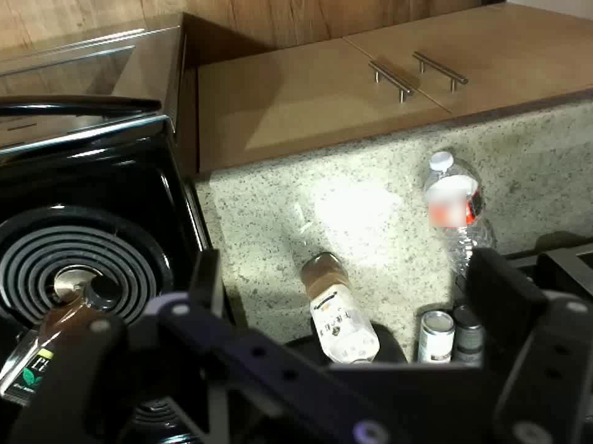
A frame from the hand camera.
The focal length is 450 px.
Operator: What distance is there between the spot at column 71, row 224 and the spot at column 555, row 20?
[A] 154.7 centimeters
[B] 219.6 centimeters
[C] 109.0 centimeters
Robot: C
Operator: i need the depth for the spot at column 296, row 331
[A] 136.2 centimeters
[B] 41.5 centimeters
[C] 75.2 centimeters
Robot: C
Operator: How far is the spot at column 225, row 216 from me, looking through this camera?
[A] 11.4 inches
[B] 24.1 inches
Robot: B
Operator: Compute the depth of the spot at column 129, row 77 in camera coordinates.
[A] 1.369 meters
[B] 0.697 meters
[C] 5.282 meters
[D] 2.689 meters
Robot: B
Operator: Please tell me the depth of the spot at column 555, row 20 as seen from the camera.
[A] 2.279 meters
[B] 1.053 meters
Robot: B
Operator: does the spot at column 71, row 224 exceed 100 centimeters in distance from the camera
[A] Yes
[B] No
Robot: B
